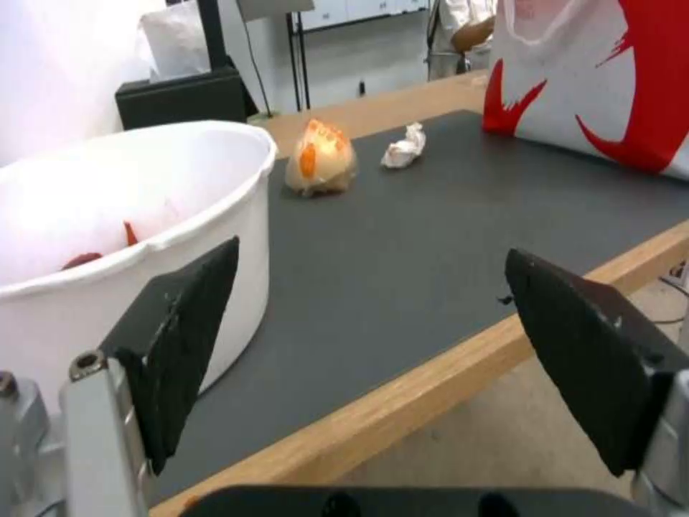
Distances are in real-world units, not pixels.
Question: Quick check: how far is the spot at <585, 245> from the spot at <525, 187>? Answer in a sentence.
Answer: The direct distance between the spot at <585, 245> and the spot at <525, 187> works out to 107 mm.

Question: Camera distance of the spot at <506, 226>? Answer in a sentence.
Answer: Relative to the camera, the spot at <506, 226> sits at a depth of 335 mm.

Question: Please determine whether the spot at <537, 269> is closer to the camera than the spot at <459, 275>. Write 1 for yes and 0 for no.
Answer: 1

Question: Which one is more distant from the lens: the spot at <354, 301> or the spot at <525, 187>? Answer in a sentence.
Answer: For the spot at <354, 301> versus the spot at <525, 187>, the deeper object is the spot at <525, 187>.

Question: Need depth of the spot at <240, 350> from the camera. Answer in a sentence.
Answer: The z-distance from the camera to the spot at <240, 350> is 238 mm.

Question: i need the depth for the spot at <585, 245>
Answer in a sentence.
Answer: In camera coordinates, the spot at <585, 245> has a depth of 297 mm.

